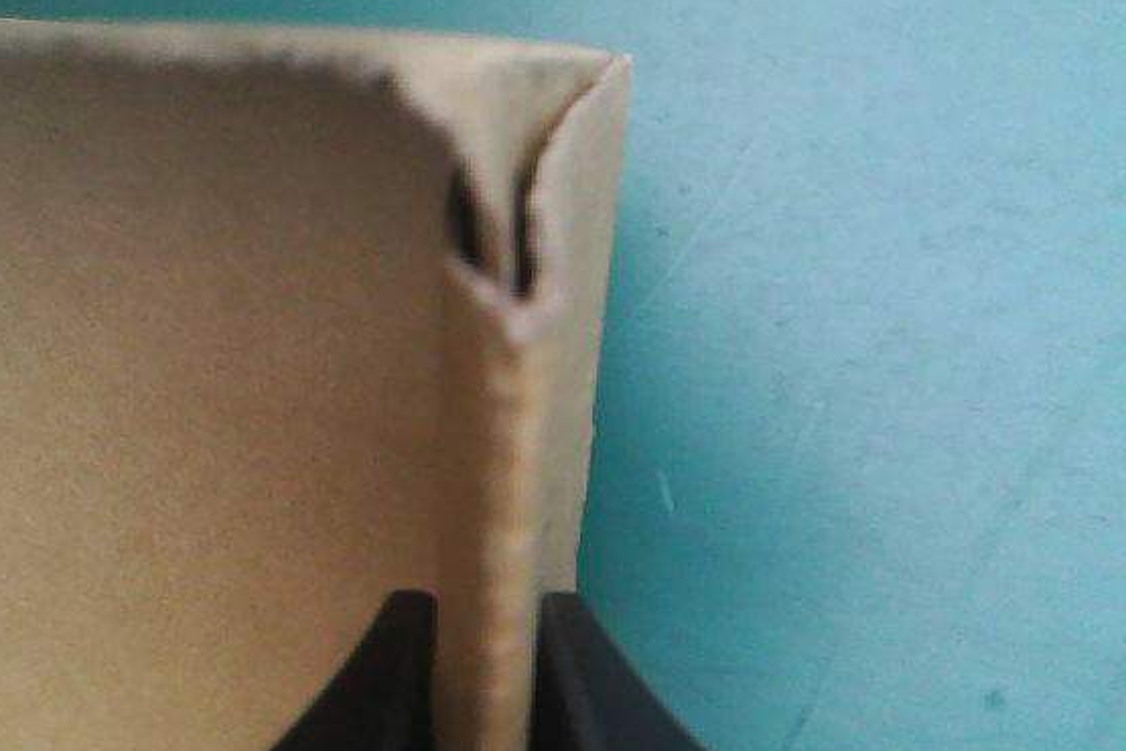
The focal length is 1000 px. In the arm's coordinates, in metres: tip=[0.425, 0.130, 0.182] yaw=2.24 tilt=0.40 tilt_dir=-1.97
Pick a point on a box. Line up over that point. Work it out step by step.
Box: pixel (134, 411)
Spot straight below the gripper: (568, 544)
Offset right in the picture ~ -0.079 m
Offset up in the picture ~ 0.028 m
Picture right, in the arm's axes = (cos(yaw), sin(yaw)) = (cos(2.24), sin(2.24)) = (-0.620, 0.784)
Picture up, in the arm's axes = (-sin(yaw), cos(yaw)) = (-0.784, -0.620)
Move = offset right * picture right + offset up * picture up = -0.079 * (-0.620, 0.784) + 0.028 * (-0.784, -0.620) = (0.027, -0.079) m
Target = tip + move = (0.425, 0.130) + (0.027, -0.079) = (0.452, 0.051) m
Distance to move = sqrt(0.027**2 + (-0.079)**2) = 0.083 m
Lined up before the move (within 0.02 m)? 0.083 >= 0.02, so no
